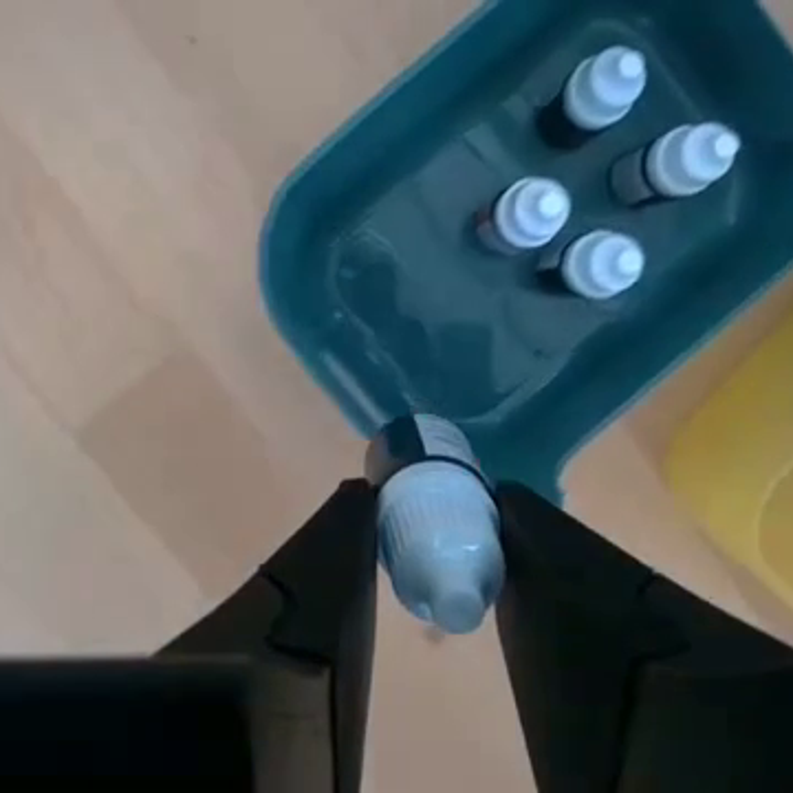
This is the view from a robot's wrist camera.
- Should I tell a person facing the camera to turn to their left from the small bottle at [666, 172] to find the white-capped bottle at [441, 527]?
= no
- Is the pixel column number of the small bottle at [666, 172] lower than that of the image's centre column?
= no
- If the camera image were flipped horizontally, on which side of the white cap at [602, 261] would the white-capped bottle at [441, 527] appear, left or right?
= right
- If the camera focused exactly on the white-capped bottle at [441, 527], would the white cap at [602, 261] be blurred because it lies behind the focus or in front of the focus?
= behind the focus
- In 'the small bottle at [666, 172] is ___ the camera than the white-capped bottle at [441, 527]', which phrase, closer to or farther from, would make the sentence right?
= farther from
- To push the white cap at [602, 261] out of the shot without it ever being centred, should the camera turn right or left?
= left
